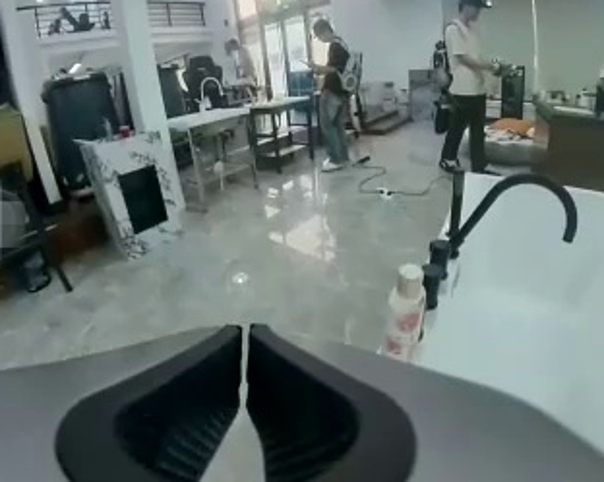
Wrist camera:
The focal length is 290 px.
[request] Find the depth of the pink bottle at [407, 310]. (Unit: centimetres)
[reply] Estimated at 37.4 centimetres.
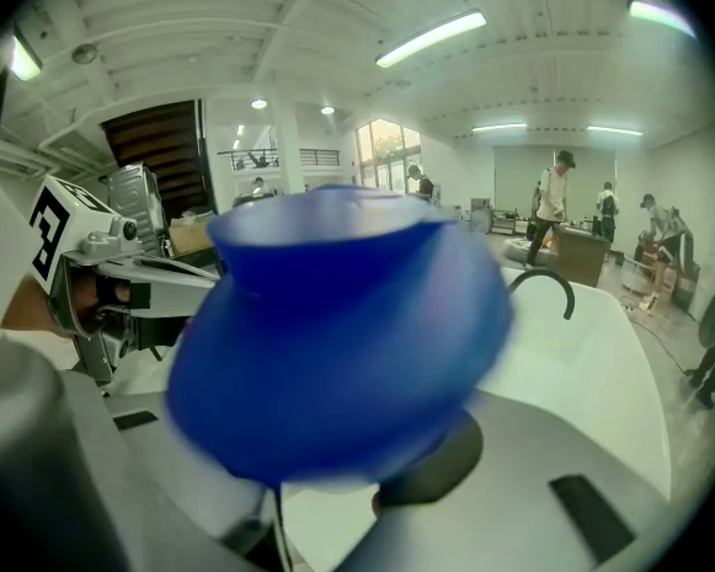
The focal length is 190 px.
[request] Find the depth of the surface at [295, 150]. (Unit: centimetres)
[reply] Estimated at 195.9 centimetres.
